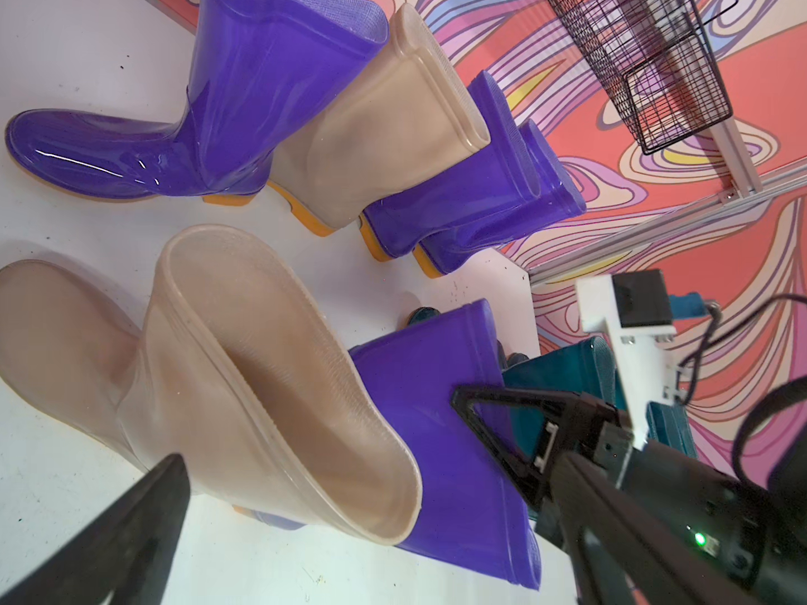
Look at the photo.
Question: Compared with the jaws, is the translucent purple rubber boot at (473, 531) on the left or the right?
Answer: Right, as far as I can tell.

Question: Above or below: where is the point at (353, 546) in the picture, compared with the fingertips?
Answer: In the picture, the point at (353, 546) is below the fingertips.

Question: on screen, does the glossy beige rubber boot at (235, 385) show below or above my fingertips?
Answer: The glossy beige rubber boot at (235, 385) appears above the fingertips in the shot.

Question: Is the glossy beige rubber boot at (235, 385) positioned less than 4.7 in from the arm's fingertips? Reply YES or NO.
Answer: YES

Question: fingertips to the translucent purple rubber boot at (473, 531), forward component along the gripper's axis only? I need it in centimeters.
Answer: 10.5 cm in the pointing direction.

